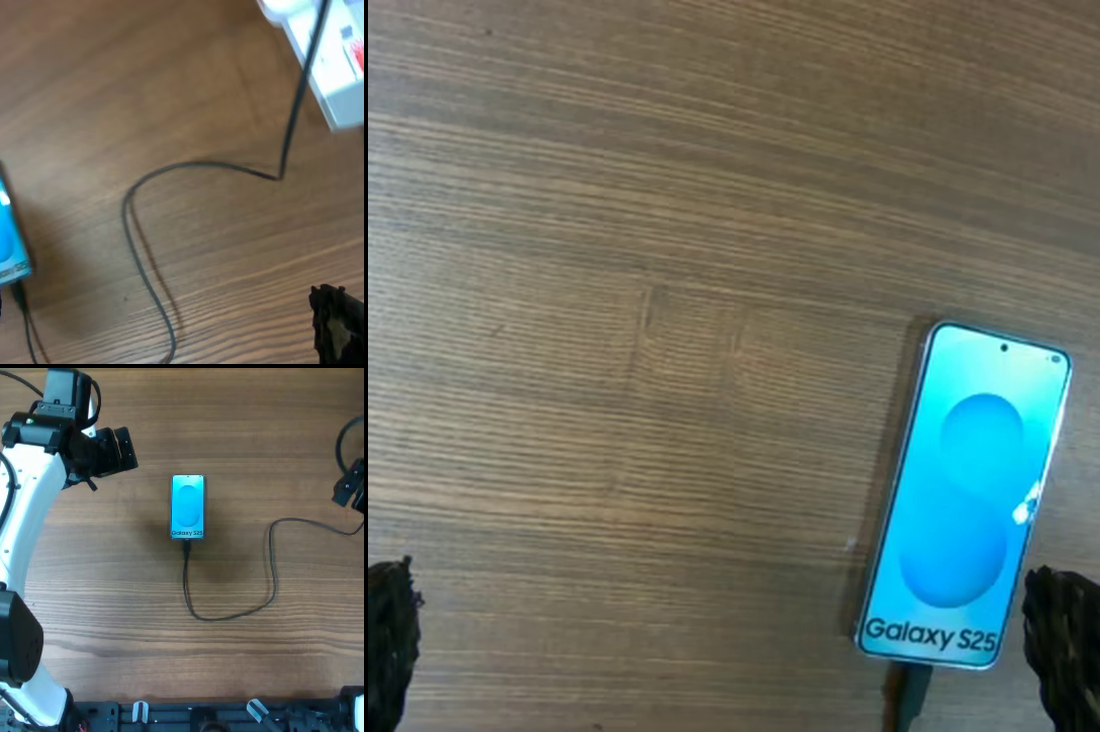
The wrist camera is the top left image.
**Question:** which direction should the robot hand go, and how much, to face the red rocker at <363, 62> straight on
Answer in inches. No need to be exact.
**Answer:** The end effector points straight at the red rocker at <363, 62> after shifting 6 inches to the right and 2 inches up.

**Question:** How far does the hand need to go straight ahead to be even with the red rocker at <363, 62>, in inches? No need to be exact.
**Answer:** Looking down the gripper's axis, the fingertips are behind the red rocker at <363, 62> by 8 inches.

